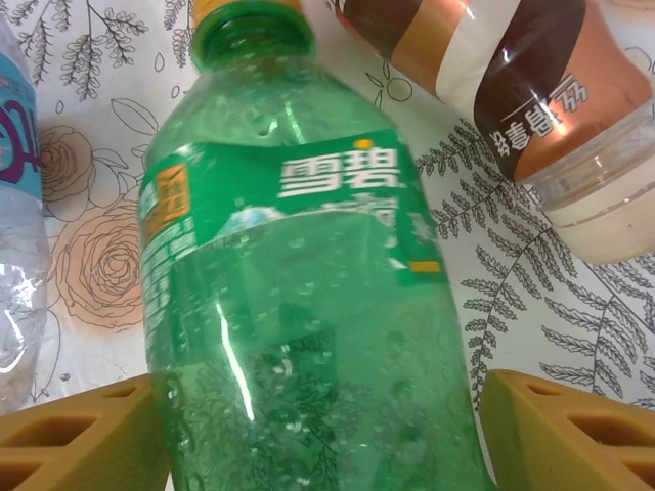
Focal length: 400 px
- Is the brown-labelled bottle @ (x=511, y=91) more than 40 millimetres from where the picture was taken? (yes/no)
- yes
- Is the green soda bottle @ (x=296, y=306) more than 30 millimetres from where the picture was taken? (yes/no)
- yes
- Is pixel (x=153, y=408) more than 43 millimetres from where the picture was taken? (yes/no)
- yes
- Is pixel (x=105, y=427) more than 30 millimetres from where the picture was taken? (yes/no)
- yes
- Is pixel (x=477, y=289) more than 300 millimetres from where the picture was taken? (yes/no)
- no
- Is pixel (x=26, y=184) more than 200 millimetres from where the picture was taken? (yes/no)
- no
